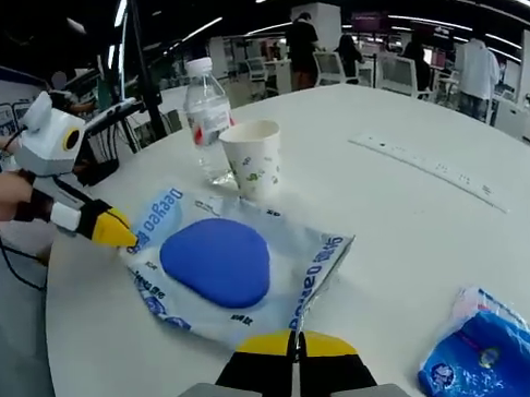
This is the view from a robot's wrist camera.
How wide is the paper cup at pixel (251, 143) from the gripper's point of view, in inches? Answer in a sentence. A grasp on the paper cup at pixel (251, 143) requires a jaw opening of about 2.2 inches.
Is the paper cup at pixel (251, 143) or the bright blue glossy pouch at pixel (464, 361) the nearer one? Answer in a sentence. In the depth comparison of the paper cup at pixel (251, 143) and the bright blue glossy pouch at pixel (464, 361), the closer one is the bright blue glossy pouch.
